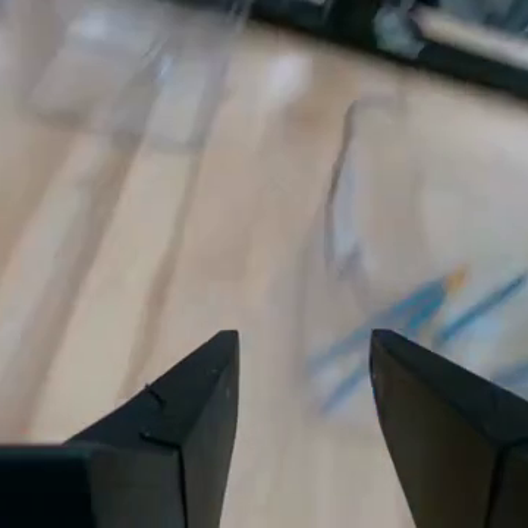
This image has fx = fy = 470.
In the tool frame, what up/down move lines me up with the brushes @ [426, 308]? 3.4 in down
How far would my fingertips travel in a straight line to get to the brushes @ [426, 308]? 9.6 in
